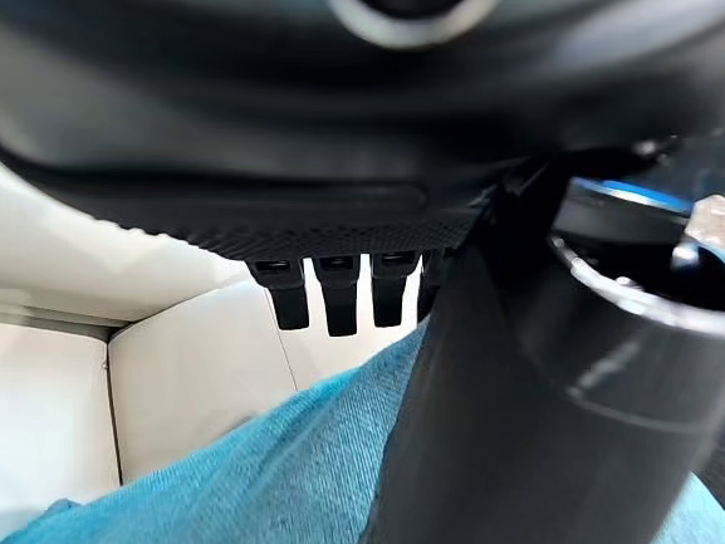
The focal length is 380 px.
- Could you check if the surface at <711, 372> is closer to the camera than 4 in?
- Yes.
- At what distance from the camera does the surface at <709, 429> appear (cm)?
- 5.0 cm.
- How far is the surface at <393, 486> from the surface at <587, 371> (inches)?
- 1.8 in.
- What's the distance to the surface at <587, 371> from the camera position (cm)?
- 4.8 cm.
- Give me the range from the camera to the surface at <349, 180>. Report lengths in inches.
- 2.5 in.
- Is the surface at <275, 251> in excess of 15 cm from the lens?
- No.
